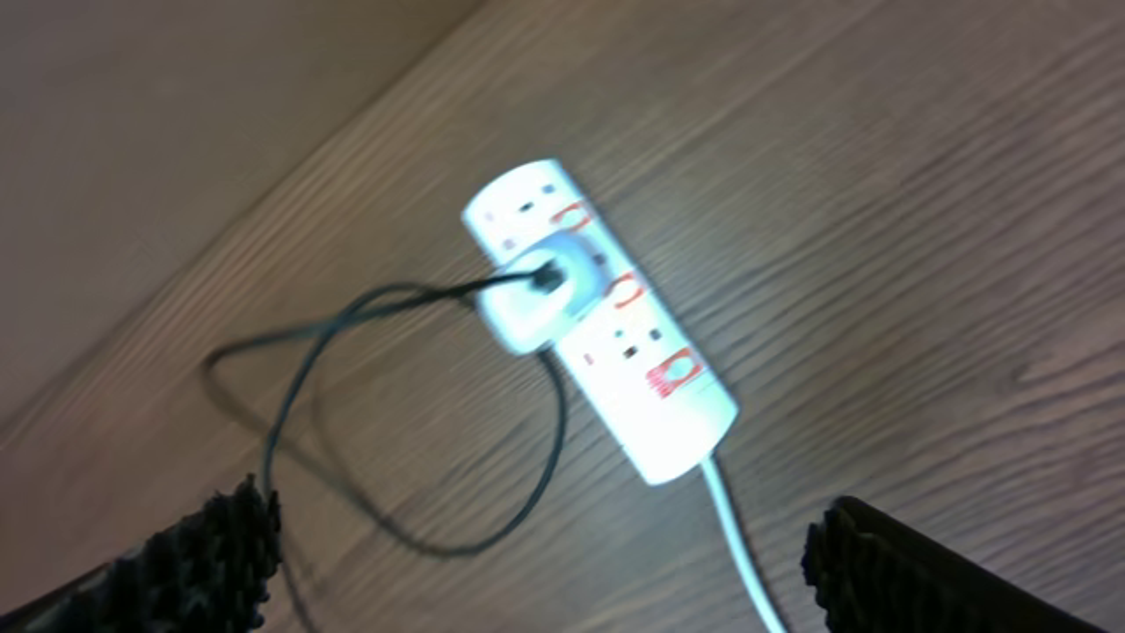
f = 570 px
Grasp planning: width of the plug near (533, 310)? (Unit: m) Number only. 0.050
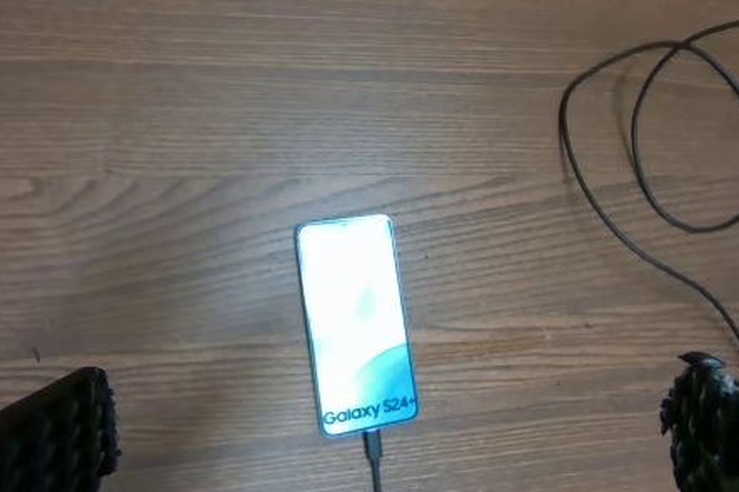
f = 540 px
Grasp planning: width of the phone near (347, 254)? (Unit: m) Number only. 0.074
